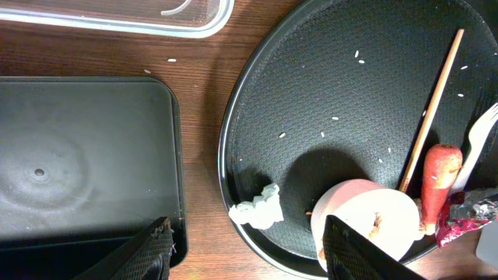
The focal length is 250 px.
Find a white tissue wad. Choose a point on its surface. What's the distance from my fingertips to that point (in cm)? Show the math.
Where the fingertips would meet: at (247, 230), depth ≈ 9.5 cm
White tissue wad: at (260, 212), depth ≈ 25.9 cm
Ahead = object depth - fingertip depth = 25.9 - 9.5 = 16.4 cm
Right of the fingertips ≈ 1.2 cm
Down from the fingertips ≈ 4.0 cm
Distance = √(ahead² + right² + down²) = √(16.4² + 1.2² + 4.0²) = 16.9 cm
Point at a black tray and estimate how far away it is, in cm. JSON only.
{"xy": [305, 82], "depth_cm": 24.7}
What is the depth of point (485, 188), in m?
0.323
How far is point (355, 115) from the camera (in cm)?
26.9
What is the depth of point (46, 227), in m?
0.253
